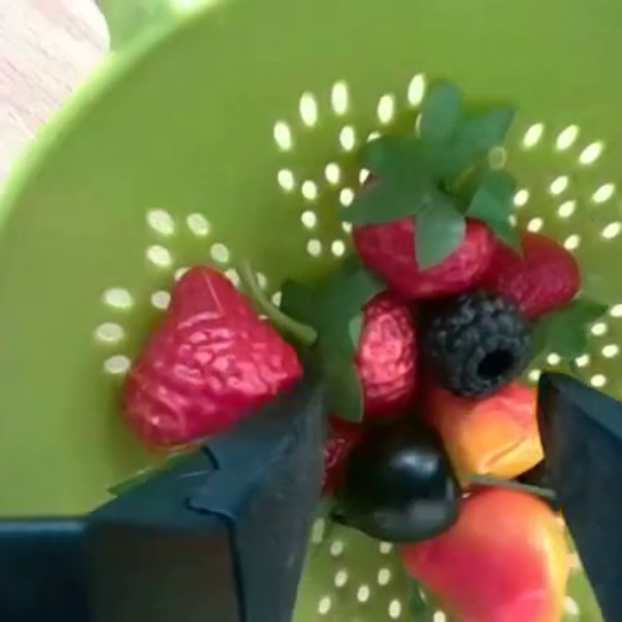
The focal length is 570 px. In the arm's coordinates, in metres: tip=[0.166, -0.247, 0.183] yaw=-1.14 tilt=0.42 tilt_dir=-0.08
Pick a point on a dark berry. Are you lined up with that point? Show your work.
Dark berry: pixel (476, 336)
Going straight down, the gripper lands at: (427, 395)
Gap right in the picture ≈ 0.007 m
Gap up in the picture ≈ 0.012 m
Picture right, in the arm's axes = (cos(yaw), sin(yaw)) = (cos(-1.14), sin(-1.14)) = (0.418, -0.909)
Picture up, in the arm's axes = (-sin(yaw), cos(yaw)) = (0.909, 0.418)
Move = gap right × picture right + gap up × picture up = 0.007 × (0.418, -0.909) + 0.012 × (0.909, 0.418) = (0.014, -0.001) m
Goal = tip + move = (0.166, -0.247) + (0.014, -0.001) = (0.180, -0.248) m
Length of the move = √(0.014² + (-0.001)²) = 0.014 m
Lined up (within 0.02 m)? 0.014 < 0.02, so yes
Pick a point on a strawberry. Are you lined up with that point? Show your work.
Strawberry: pixel (218, 363)
Going straight down, the gripper lands at: (427, 395)
Gap right in the picture ≈ -0.041 m
Gap up in the picture ≈ 0.008 m
Picture right, in the arm's axes = (cos(yaw), sin(yaw)) = (cos(-1.14), sin(-1.14)) = (0.418, -0.909)
Picture up, in the arm's axes = (-sin(yaw), cos(yaw)) = (0.909, 0.418)
Move = gap right × picture right + gap up × picture up = -0.041 × (0.418, -0.909) + 0.008 × (0.909, 0.418) = (-0.010, 0.041) m
Goal = tip + move = (0.166, -0.247) + (-0.010, 0.041) = (0.156, -0.206) m
Length of the move = √((-0.010)² + 0.041²) = 0.042 m
Lined up (within 0.02 m)? 0.042 ≥ 0.02, so no
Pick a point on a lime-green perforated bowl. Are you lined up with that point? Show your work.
Lime-green perforated bowl: pixel (189, 170)
Going straight down, the gripper lands at: (427, 395)
Gap right in the picture ≈ -0.046 m
Gap up in the picture ≈ 0.041 m
Picture right, in the arm's axes = (cos(yaw), sin(yaw)) = (cos(-1.14), sin(-1.14)) = (0.418, -0.909)
Picture up, in the arm's axes = (-sin(yaw), cos(yaw)) = (0.909, 0.418)
Move = gap right × picture right + gap up × picture up = -0.046 × (0.418, -0.909) + 0.041 × (0.909, 0.418) = (0.018, 0.059) m
Goal = tip + move = (0.166, -0.247) + (0.018, 0.059) = (0.184, -0.188) m
Length of the move = √(0.018² + 0.059²) = 0.062 m
Lined up (within 0.02 m)? 0.062 ≥ 0.02, so no
